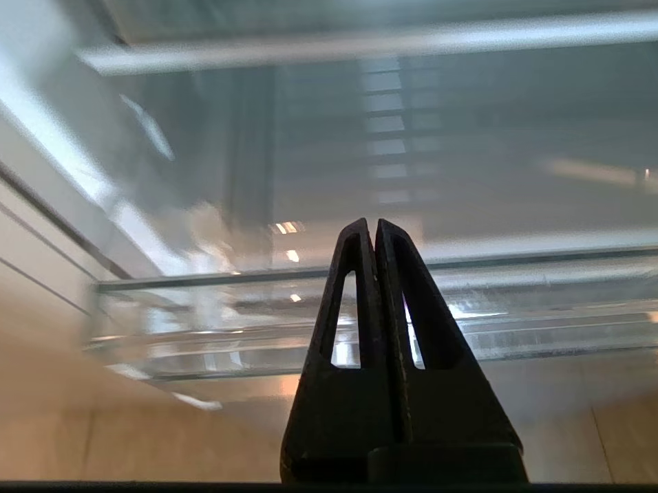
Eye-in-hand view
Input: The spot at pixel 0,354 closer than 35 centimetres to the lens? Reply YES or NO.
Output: NO
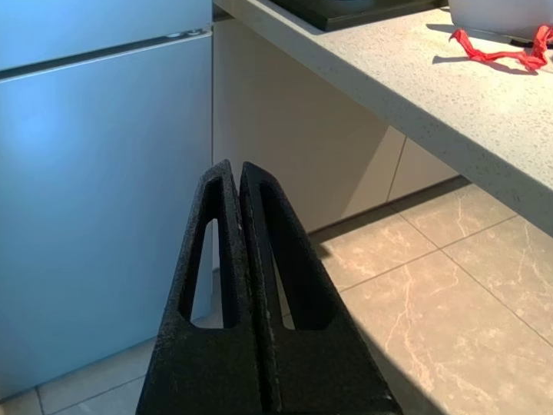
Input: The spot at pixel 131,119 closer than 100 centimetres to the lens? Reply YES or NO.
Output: YES
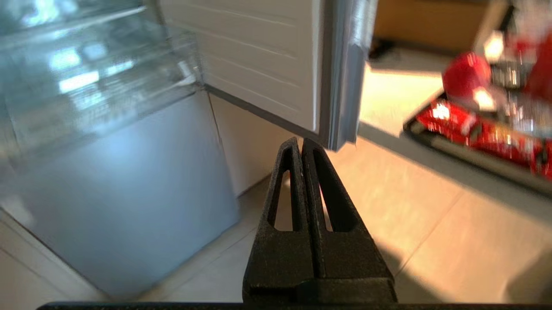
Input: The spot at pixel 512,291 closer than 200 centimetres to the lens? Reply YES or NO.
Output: YES
